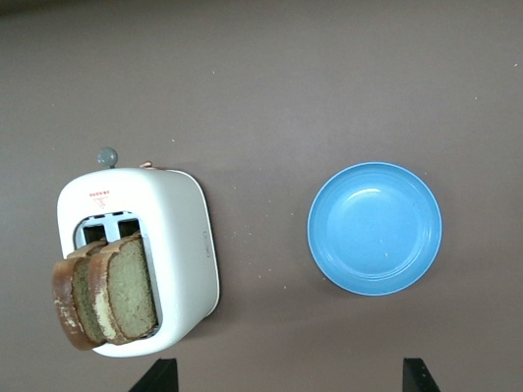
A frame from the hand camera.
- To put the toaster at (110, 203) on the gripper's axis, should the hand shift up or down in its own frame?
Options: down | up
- up
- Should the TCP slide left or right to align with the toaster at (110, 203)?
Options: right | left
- left
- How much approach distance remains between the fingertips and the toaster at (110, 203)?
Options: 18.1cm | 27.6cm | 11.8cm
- 27.6cm
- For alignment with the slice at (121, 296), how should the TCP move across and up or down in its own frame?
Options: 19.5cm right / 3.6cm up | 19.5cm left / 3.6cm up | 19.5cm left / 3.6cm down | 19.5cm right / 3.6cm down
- 19.5cm left / 3.6cm down
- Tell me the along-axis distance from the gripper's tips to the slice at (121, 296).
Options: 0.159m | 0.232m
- 0.232m
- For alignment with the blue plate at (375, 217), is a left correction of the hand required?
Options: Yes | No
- No
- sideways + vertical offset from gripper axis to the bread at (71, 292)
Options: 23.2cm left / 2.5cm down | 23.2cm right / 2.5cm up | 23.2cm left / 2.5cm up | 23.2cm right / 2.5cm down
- 23.2cm left / 2.5cm down
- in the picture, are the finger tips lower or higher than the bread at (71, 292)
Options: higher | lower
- lower
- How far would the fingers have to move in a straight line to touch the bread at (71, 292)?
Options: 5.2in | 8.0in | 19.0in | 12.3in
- 12.3in
